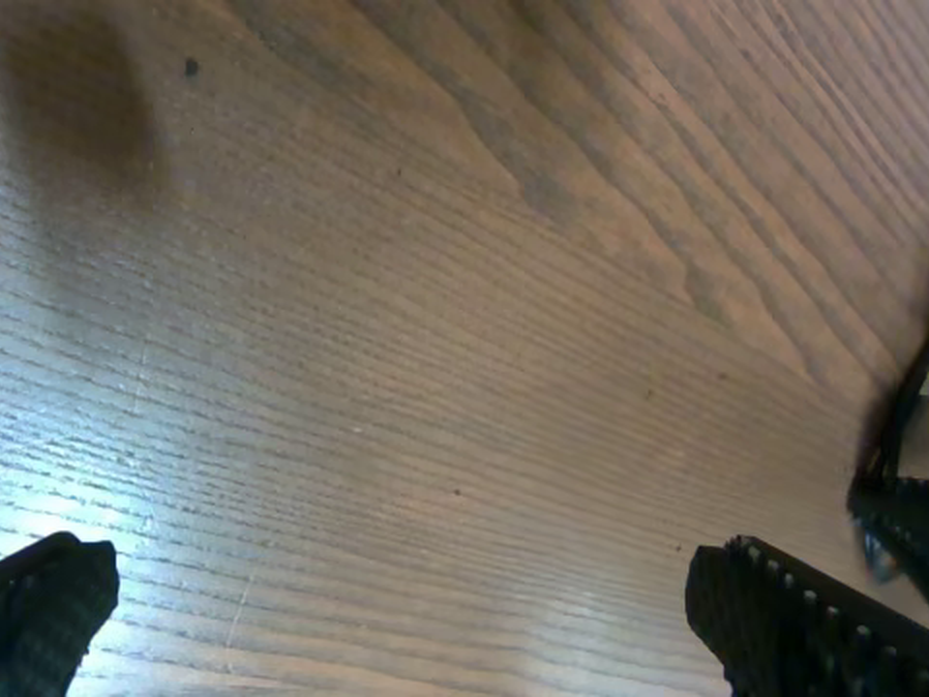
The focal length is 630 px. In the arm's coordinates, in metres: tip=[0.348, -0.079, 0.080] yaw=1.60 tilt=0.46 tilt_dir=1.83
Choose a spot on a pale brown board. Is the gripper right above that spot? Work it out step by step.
Pale brown board: pixel (407, 318)
Where the gripper would land: (259, 368)
Gap right in the image ≈ 0.044 m
Gap up in the image ≈ 0.010 m
Image right, in the arm's axes = (cos(yaw), sin(yaw)) = (cos(1.60), sin(1.60)) = (-0.029, 1.000)
Image up, in the arm's axes = (-sin(yaw), cos(yaw)) = (-1.000, -0.029)
Move = gap right * image right + gap up * image up = 0.044 * (-0.029, 1.000) + 0.010 * (-1.000, -0.029) = (-0.011, 0.044) m
Target = tip + move = (0.348, -0.079) + (-0.011, 0.044) = (0.337, -0.035) m
Length of the move = sqrt((-0.011)^2 + 0.044^2) = 0.045 m
Lined up (within 0.02 m)? 0.045 >= 0.02, so no
